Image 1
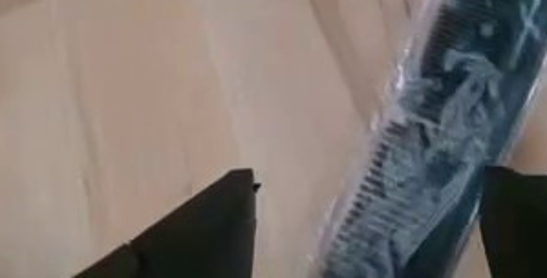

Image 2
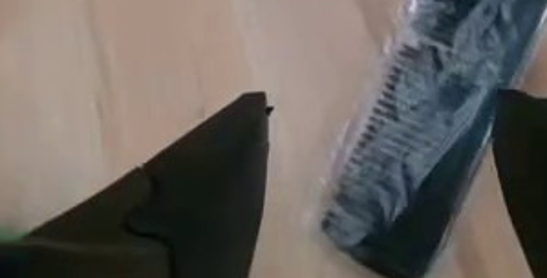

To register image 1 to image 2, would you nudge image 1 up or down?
up
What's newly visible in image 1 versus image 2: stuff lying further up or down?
up
